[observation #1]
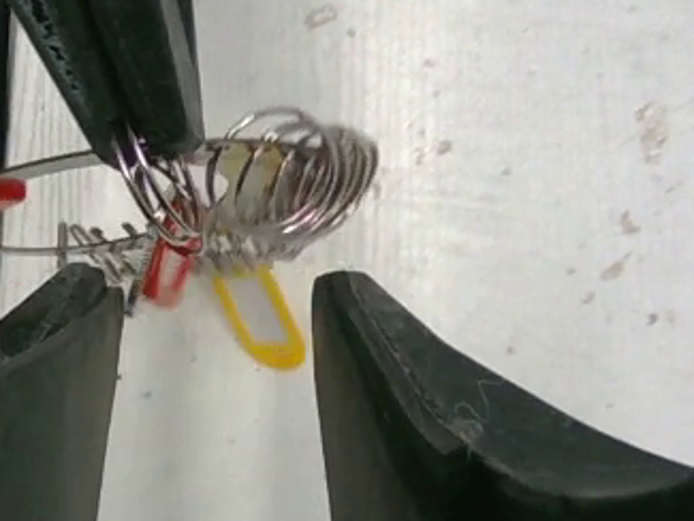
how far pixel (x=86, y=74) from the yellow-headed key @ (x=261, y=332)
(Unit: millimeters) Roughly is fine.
203 mm.
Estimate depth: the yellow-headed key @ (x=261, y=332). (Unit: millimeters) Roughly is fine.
315 mm.
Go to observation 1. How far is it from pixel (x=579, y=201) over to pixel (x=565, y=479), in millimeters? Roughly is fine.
274 mm.
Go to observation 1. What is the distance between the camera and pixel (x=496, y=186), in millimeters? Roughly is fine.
330 mm.
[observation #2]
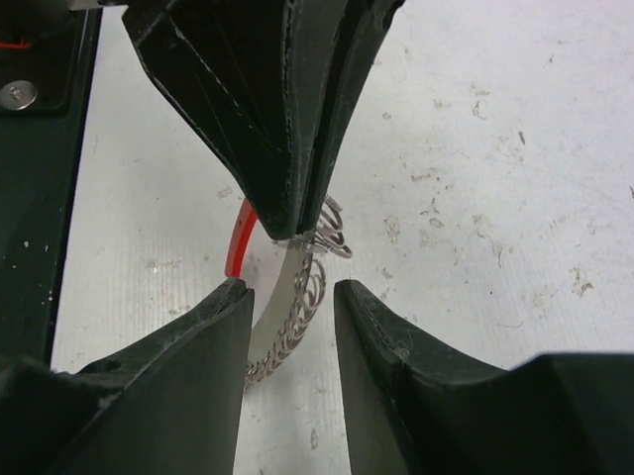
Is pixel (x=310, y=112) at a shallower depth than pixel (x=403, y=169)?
Yes.
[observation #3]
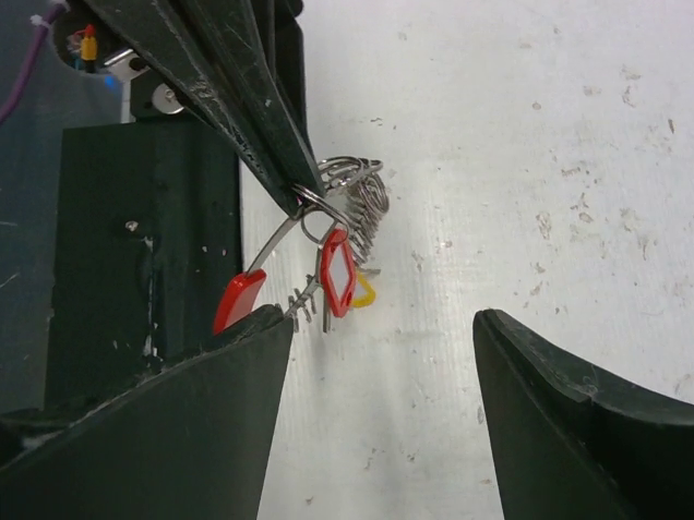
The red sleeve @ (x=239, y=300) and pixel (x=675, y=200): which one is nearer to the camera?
The red sleeve @ (x=239, y=300).
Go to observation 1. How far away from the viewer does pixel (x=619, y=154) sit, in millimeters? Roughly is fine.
337 mm.
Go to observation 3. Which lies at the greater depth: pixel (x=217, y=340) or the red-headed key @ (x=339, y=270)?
The red-headed key @ (x=339, y=270).
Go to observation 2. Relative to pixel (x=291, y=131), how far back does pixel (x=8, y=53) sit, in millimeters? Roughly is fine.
220 mm.
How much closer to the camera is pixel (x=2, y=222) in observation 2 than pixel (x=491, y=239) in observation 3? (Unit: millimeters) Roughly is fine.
58 mm.
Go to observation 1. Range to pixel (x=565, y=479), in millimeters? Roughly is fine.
70 mm.
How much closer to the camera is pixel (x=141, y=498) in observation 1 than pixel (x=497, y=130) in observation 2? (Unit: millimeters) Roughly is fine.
46 mm.
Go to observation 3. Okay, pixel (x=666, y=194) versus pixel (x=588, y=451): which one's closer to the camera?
Pixel (x=588, y=451).
